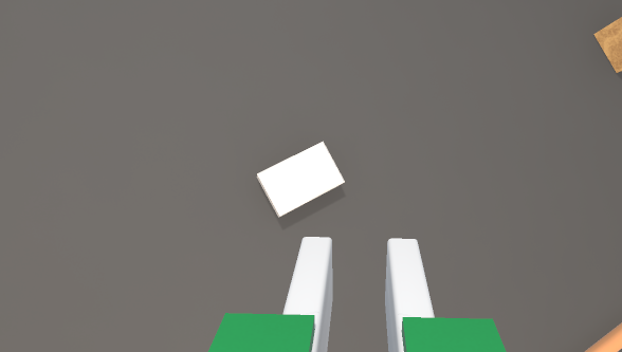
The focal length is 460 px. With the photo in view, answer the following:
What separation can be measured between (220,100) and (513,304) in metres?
0.178

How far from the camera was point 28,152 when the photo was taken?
0.209m

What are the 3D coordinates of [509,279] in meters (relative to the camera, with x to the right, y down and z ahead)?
(0.103, 0.054, 0.228)

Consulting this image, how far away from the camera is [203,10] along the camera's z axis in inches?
8.99

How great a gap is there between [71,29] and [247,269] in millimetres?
133

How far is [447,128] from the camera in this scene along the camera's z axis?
0.236 metres

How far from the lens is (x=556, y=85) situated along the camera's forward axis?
24.8cm

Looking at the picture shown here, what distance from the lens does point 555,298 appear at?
0.229 metres

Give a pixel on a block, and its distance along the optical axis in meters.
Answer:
(299, 179), 0.210 meters

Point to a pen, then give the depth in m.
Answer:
[608,346], 0.220 m

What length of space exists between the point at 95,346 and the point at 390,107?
172 mm

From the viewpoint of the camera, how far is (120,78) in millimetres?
218

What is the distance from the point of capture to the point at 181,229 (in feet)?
0.694

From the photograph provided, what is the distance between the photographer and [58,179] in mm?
209

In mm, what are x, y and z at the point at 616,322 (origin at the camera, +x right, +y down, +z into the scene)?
(165, 79, 232)

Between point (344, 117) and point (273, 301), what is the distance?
95 millimetres
